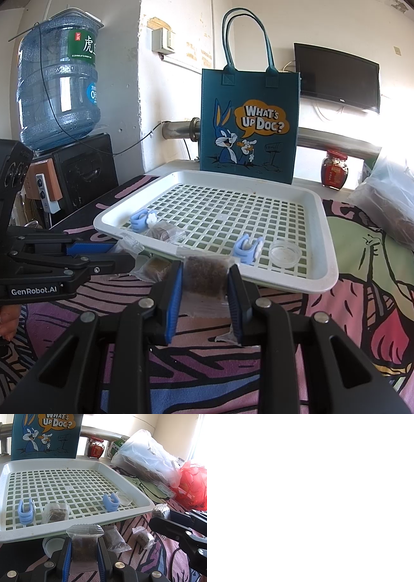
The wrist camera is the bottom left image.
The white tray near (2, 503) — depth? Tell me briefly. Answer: Its depth is about 0.160 metres.
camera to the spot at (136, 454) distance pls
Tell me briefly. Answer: About 0.521 metres.
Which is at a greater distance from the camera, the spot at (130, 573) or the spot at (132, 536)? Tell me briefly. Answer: Looks like the spot at (132, 536).
